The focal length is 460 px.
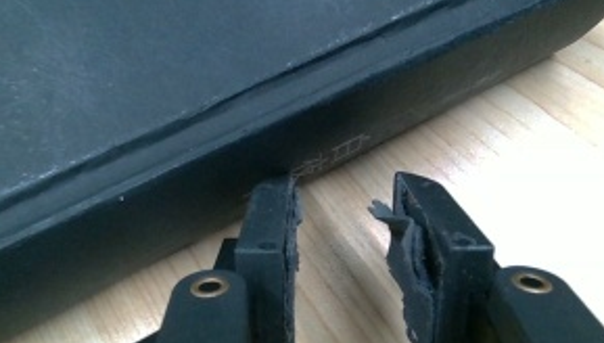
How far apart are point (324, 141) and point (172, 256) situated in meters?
0.051

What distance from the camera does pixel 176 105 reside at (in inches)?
3.42

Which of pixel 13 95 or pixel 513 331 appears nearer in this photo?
pixel 513 331

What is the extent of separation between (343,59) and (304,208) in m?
0.044

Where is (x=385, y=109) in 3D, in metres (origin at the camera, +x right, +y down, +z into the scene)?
(0.017, -0.012, 0.090)

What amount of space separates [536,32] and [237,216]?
0.085 metres

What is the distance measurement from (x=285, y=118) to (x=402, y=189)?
29 millimetres

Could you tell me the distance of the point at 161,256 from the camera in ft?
0.346

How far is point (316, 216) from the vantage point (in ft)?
0.397

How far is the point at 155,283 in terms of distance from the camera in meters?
0.115

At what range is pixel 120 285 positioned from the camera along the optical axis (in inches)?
4.56

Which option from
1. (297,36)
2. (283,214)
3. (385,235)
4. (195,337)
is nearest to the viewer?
(195,337)

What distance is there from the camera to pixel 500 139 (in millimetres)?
128

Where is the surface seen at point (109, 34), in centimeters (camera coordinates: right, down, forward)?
(-3.9, -2.8, 9.3)

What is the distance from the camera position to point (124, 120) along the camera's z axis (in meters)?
0.085

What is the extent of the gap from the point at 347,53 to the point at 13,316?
0.084 metres

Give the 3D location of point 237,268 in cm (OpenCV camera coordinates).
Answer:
(-0.9, 1.4, 6.6)

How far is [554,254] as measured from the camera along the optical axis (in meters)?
0.112

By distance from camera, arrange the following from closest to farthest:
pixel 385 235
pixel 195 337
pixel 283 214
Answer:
pixel 195 337 → pixel 283 214 → pixel 385 235

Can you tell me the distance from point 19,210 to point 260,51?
53 mm

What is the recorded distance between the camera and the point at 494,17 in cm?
9.9

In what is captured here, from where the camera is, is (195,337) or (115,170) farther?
(115,170)

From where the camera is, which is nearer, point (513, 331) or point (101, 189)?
point (513, 331)
